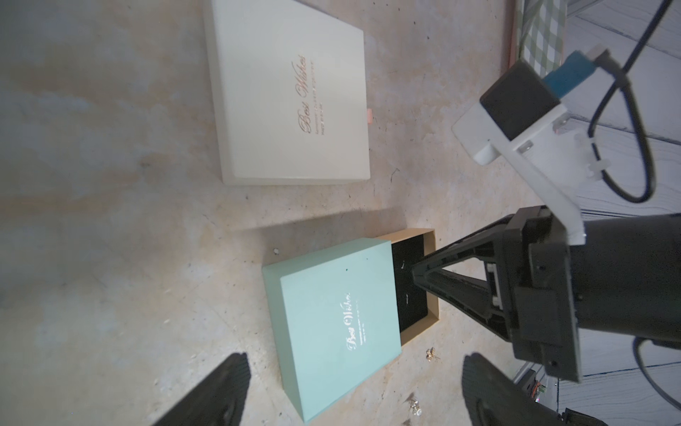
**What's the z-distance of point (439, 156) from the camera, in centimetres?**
28.1

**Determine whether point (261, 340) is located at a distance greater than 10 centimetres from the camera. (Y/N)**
Y.

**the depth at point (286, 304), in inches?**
5.4

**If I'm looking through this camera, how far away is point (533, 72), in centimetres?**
11.5

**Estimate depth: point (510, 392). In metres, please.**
0.071

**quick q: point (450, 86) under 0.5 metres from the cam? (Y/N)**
Y.

